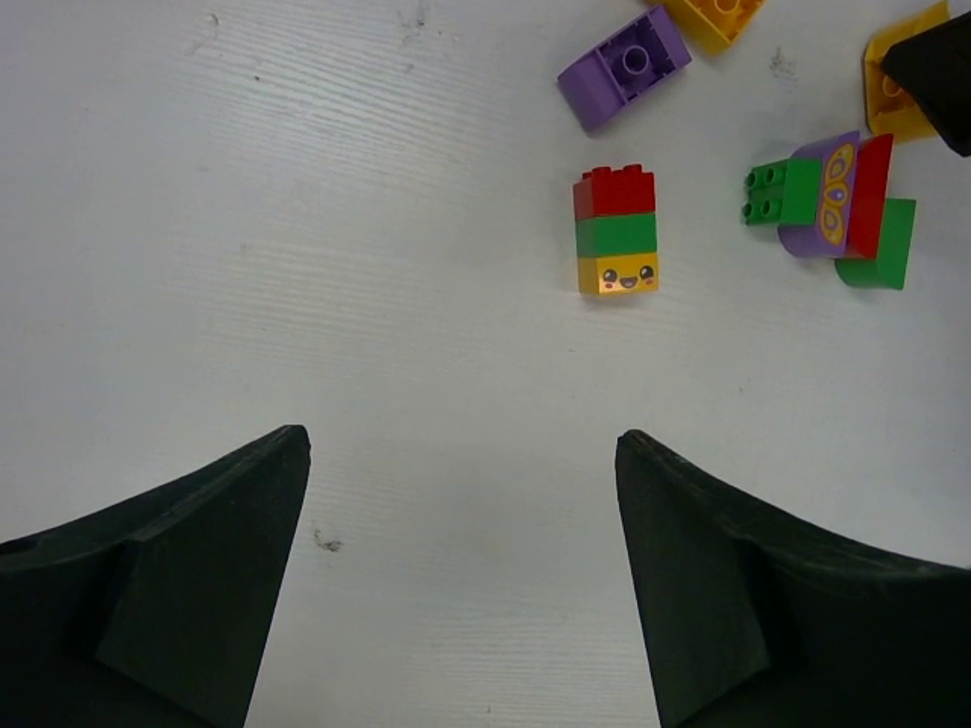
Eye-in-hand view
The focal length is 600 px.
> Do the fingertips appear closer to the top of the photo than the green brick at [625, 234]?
No.
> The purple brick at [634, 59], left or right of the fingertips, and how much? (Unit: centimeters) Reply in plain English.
Relative to the jaws, the side-to-side position of the purple brick at [634, 59] is 8.0 centimeters right.
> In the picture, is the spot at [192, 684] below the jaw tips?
Yes.
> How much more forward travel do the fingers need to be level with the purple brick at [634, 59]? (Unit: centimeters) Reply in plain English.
Along the tool axis, the purple brick at [634, 59] sits beyond the tool tip by 22.0 centimeters.
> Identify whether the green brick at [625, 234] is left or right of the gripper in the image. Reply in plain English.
Relative to the gripper, the green brick at [625, 234] is on the right.
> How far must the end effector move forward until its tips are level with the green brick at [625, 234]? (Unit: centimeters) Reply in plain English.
To be level with the green brick at [625, 234], the gripper must still advance 15.3 centimeters.
